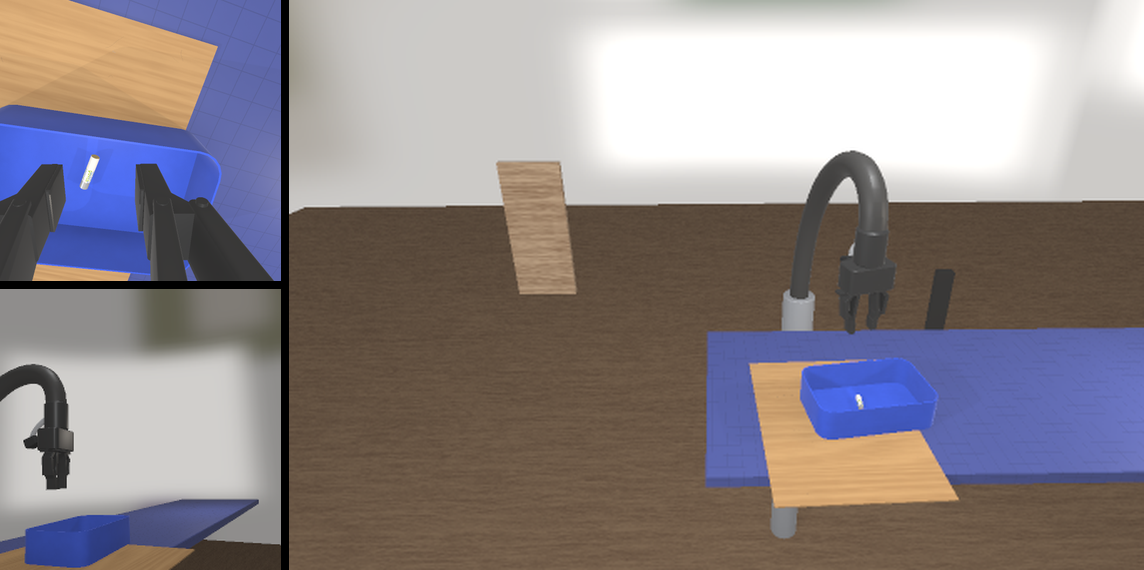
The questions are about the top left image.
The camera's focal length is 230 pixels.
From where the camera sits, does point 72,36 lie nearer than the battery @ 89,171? yep
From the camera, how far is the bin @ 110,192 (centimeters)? Around 29.1 cm.
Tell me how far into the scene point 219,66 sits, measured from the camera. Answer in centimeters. Estimated at 25.4 cm.
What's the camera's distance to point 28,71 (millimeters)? About 234 mm.
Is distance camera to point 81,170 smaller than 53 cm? yep
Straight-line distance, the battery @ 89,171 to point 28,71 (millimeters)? Roughly 126 mm in a straight line.
